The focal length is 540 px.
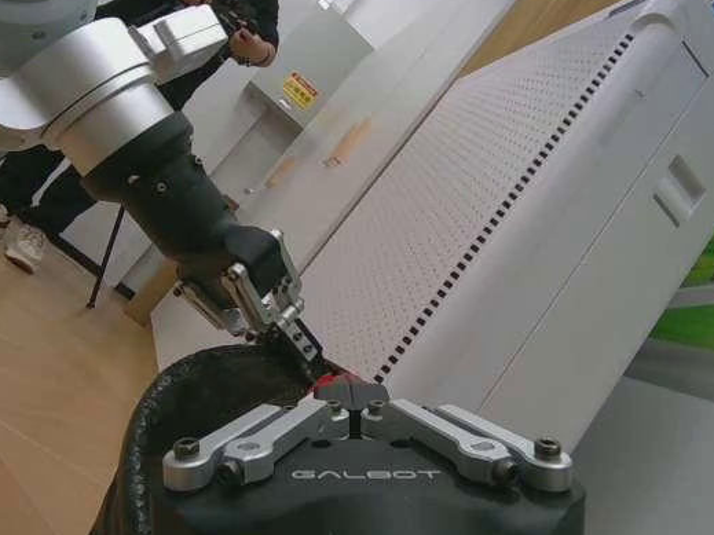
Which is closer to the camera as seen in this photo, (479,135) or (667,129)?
(667,129)

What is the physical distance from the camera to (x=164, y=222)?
296 mm

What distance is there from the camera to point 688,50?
0.74 metres

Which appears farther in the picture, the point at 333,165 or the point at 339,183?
the point at 333,165

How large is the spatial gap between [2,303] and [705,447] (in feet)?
4.85

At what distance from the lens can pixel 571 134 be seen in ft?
2.25

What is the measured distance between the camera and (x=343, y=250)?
3.352ft

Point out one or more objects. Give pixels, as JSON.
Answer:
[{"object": "red scrap", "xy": [328, 381]}]

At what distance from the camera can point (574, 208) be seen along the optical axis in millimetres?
682

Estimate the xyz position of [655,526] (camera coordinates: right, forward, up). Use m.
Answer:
(0.425, 0.791, -0.370)

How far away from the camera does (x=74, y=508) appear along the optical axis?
0.72 metres

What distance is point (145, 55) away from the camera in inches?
11.48

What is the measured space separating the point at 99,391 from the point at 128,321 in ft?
4.01

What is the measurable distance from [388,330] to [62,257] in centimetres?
255.4

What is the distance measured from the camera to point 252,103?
3.20 metres

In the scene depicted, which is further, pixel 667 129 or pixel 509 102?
pixel 509 102

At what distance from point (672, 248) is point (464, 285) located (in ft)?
1.06

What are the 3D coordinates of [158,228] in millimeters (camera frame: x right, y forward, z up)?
(-113, 300, 22)
